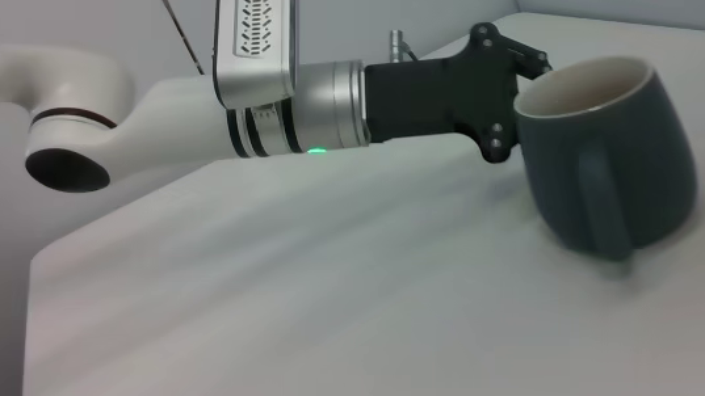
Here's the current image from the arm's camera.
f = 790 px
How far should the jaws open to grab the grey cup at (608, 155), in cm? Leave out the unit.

8.8

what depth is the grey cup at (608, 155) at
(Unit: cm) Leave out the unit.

41.4

